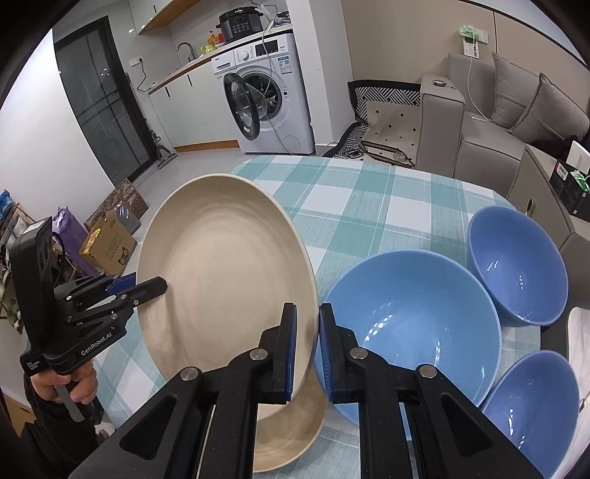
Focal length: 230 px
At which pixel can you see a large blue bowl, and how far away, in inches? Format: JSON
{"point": [413, 328], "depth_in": 8.6}
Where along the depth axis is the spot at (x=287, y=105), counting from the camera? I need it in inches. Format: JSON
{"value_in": 44.6}
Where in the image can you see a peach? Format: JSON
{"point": null}
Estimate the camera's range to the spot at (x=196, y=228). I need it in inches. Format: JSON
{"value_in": 7.3}
